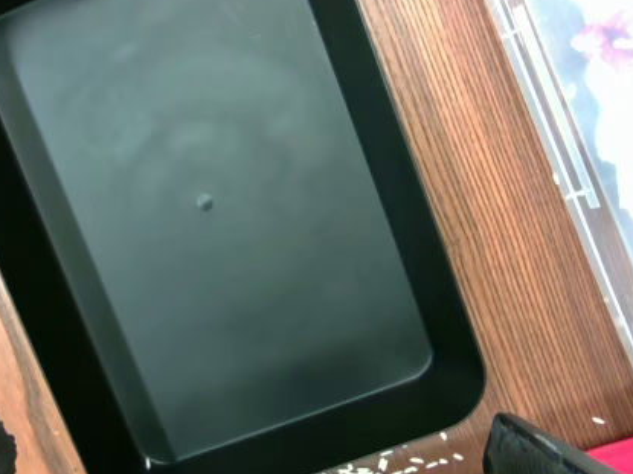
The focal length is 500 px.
which way to nudge the arm for the black tray at 168,121, left or right

left

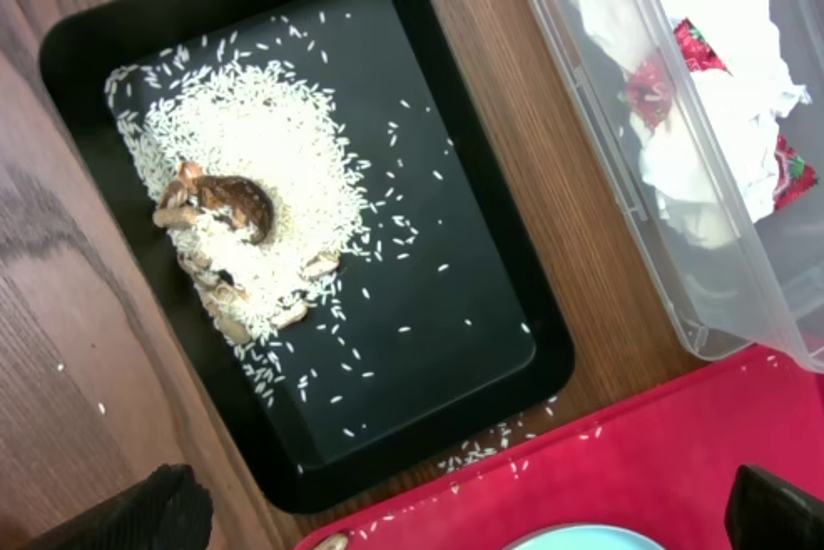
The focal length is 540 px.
which way to nudge the arm for the red tray at 629,468, left or right

right

